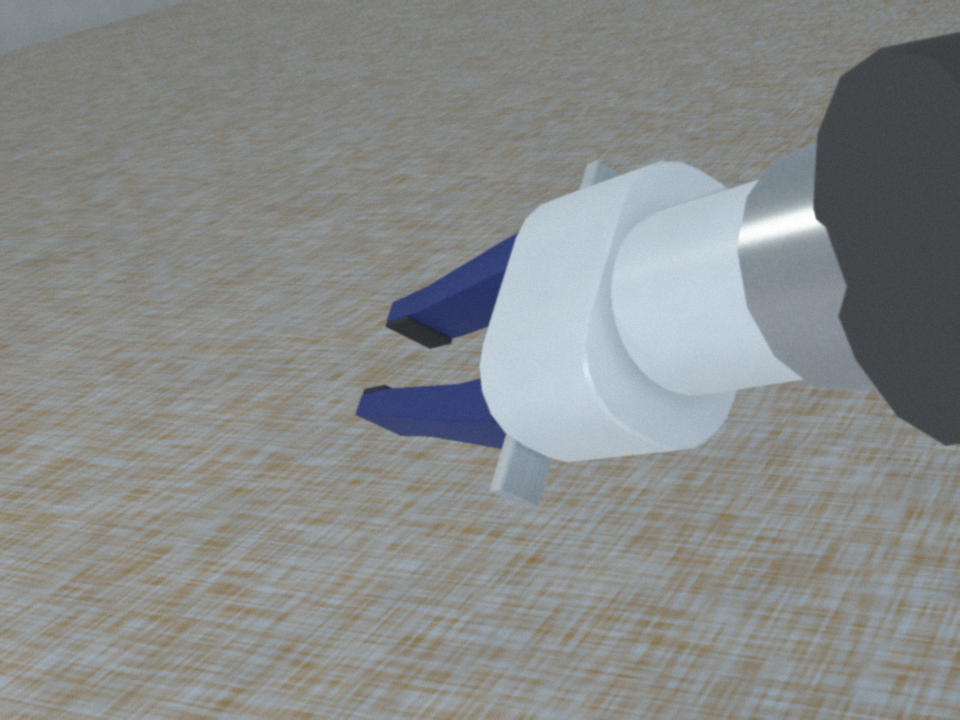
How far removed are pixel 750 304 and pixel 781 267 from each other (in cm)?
1.3

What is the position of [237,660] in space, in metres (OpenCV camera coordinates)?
(-0.152, 0.189, 0.954)

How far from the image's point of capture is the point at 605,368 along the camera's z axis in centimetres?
37.9

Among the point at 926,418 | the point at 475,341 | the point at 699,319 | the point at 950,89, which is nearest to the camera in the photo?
the point at 950,89

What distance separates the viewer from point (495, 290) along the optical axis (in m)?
0.47

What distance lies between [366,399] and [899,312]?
24.7cm

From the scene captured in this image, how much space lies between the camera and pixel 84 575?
1097 millimetres

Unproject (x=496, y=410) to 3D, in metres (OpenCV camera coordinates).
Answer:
(0.004, 0.014, 0.413)

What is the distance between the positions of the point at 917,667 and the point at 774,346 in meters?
0.57

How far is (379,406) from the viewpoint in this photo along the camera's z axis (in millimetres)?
495

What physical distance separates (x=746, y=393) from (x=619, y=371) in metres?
0.88

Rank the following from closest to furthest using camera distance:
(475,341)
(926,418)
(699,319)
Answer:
(926,418) < (699,319) < (475,341)

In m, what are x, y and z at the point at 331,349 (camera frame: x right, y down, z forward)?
(-0.146, -0.010, 1.490)

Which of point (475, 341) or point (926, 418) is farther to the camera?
point (475, 341)

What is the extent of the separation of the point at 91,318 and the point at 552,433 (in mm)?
1383

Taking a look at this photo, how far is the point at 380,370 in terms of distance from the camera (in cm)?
141.4

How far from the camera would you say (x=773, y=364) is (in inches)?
13.69

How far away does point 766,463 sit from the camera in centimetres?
111.2

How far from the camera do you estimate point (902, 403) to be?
297 millimetres

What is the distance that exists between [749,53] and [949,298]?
2487 mm

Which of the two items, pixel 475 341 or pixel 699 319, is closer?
pixel 699 319

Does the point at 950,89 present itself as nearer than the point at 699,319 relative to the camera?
Yes

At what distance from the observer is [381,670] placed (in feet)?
3.01
